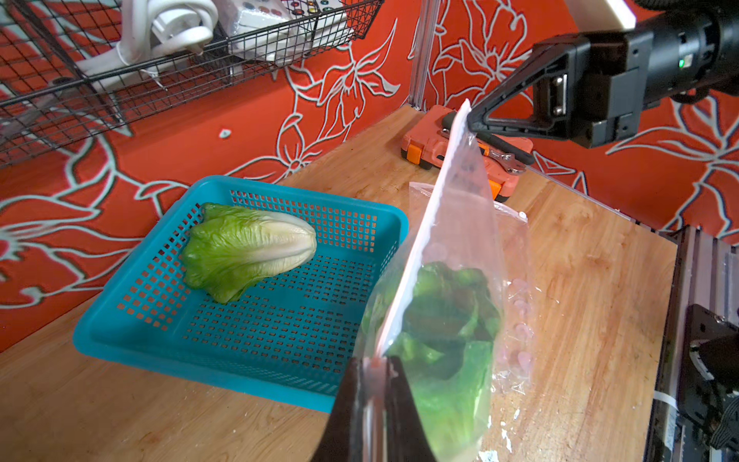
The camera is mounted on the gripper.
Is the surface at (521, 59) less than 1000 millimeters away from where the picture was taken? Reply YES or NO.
YES
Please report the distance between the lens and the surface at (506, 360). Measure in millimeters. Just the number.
382
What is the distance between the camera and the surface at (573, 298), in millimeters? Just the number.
446
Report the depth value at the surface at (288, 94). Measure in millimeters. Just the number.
507
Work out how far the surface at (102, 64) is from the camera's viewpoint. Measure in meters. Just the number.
0.225
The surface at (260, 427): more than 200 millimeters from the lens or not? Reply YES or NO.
YES
